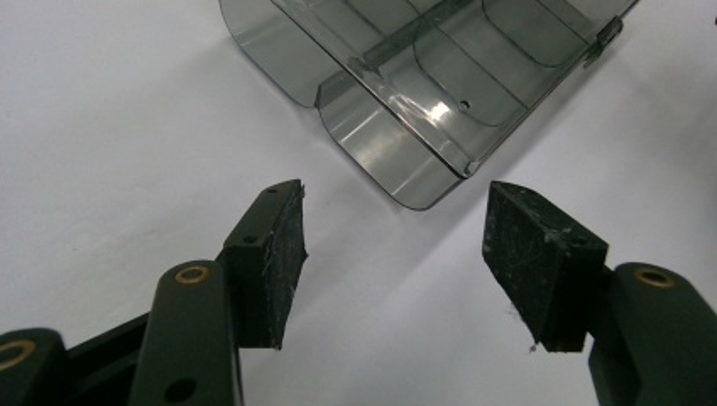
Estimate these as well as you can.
- the spot at pixel x=646, y=202 depth (from camera): 18.1 centimeters
- the spot at pixel x=85, y=252 depth: 12.5 centimeters
- distance from camera to the spot at pixel x=386, y=241: 14.5 centimeters
- range to the spot at pixel x=303, y=351: 12.6 centimeters
- the spot at pixel x=508, y=53 observed depth: 19.3 centimeters
